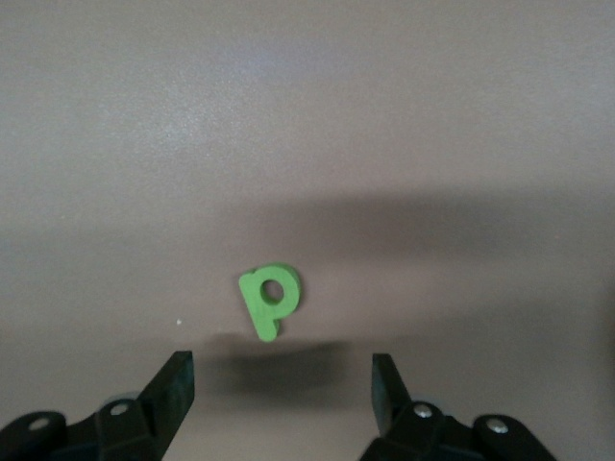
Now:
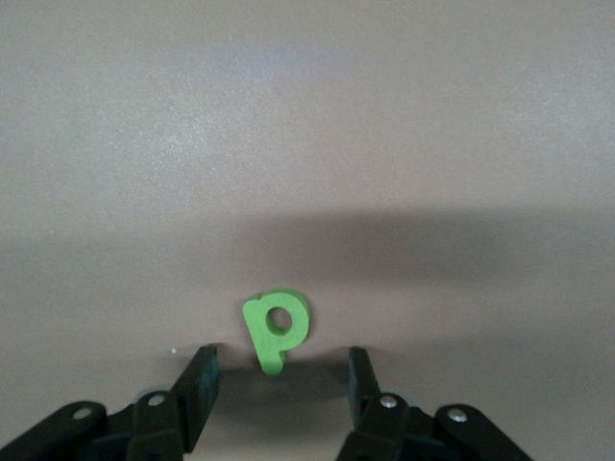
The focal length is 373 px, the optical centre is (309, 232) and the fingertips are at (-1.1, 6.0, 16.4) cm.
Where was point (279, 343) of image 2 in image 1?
[272, 312]
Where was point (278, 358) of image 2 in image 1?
[272, 326]
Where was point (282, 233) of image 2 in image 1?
[273, 213]
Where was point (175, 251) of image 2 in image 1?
[175, 231]
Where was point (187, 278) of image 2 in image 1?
[188, 255]
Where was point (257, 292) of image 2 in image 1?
[251, 267]
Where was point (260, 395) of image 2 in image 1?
[257, 361]
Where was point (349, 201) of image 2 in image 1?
[334, 181]
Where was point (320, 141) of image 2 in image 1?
[304, 126]
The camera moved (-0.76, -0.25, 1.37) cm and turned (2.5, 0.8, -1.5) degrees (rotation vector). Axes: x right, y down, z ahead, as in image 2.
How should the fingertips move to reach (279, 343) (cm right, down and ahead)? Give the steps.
Same point in image 1: (272, 312)
Lens distortion: small
Corrected for the turn = (272, 312) rotated by (-2.5, -0.8, 1.5) degrees = (264, 328)
Parallax in x = 264 − 279 = -15 px
Pixels from centre = 264 − 309 = -45 px
Depth = (focal length × move right − pixels from centre × move ahead) ÷ parallax = (373 × (-0.76) − (-45) × 1.37) ÷ (-15) = (-283.48 − (-61.65)) ÷ (-15) = -221.83 ÷ (-15) = 14.8 cm
Right of the camera = (x − centre x) × depth ÷ focal length = (279 − 309) × 14.8 ÷ 373 = -1.2 cm
Down from the camera = (y − centre y) × depth ÷ focal length = (343 − 232) × 14.8 ÷ 373 = 4.4 cm
From the fingertips = (right, down, depth) − fingertips = (-1.2, 4.4, 14.8) − (-1.1, 6.0, 16.4) = (-0.1, -1.6, -1.6) cm
Between the fingers? maybe
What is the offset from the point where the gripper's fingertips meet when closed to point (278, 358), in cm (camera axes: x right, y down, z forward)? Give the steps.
Same point in image 1: (272, 326)
Lens distortion: small, but the parallax is too slight for a reliable depth
Estimated depth ≈ 15.0 cm
Right of the camera = (x − centre x) × depth ÷ focal length = (278 − 309) × 15.0 ÷ 373 = -1.2 cm
Down from the camera = (y − centre y) × depth ÷ focal length = (358 − 232) × 15.0 ÷ 373 = 5.1 cm
From the fingertips = (right, down, depth) − fingertips = (-1.2, 5.1, 15.0) − (-1.1, 6.0, 16.4) = (-0.1, -0.9, -1.4) cm
Between the fingers? maybe
